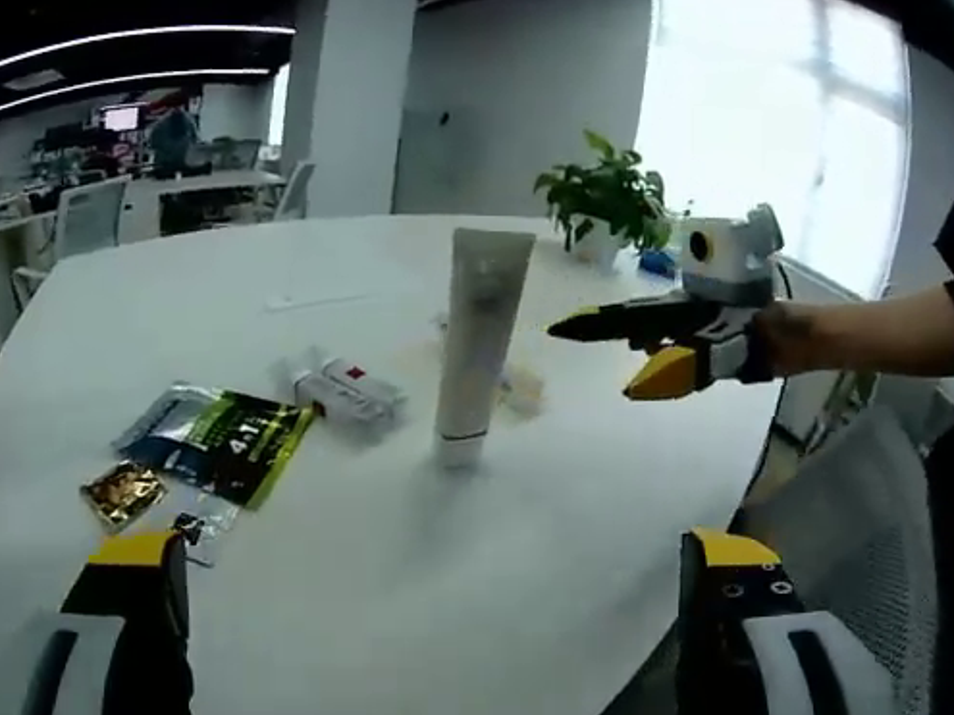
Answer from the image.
- width (the white tube): 0.045m
- foreground pick, the white tube vs the small box: the white tube
- Euclidean distance the sachets at [224, 440] to the bench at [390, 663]: 0.222m
- distance camera to the bench: 0.175m
